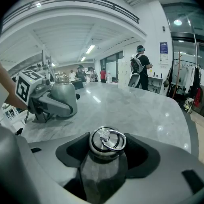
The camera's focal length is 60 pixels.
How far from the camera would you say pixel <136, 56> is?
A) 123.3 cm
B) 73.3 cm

A

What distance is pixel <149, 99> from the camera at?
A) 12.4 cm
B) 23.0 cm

B

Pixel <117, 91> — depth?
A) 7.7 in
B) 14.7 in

B

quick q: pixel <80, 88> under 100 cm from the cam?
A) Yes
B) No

A

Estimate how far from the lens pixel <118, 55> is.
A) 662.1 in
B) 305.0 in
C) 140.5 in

C

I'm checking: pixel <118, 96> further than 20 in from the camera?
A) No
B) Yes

A

